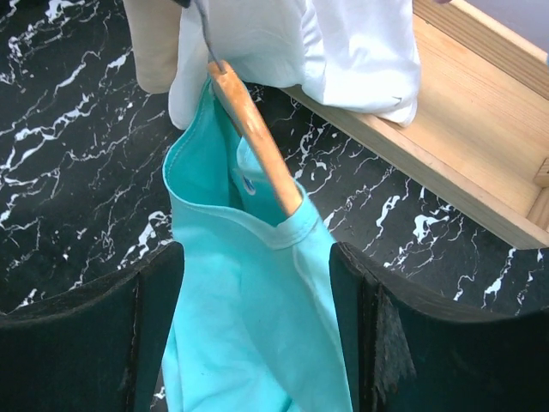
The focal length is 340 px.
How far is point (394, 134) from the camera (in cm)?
42.4
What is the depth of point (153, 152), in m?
0.456
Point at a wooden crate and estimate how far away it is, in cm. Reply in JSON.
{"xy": [475, 143], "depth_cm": 47.7}
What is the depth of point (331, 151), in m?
0.470
